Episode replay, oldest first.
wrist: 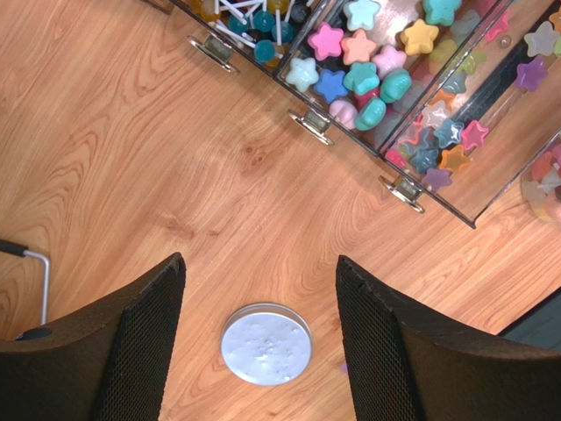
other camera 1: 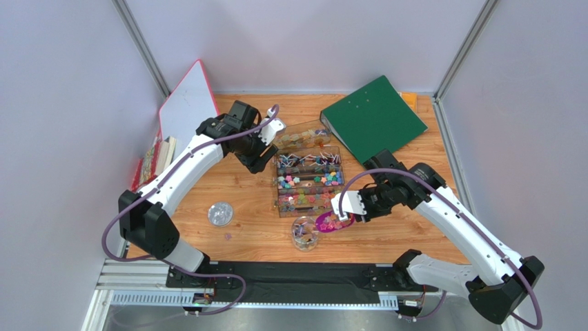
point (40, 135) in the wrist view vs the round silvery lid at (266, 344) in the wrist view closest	Point (40, 135) in the wrist view
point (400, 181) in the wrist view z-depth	26.7 cm
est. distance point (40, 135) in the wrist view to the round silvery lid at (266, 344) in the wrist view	26.4 cm
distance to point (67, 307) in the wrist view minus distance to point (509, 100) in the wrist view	6.6 cm
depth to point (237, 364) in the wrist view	35.5 cm
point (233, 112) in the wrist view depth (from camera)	29.0 cm
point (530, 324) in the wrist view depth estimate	34.8 cm
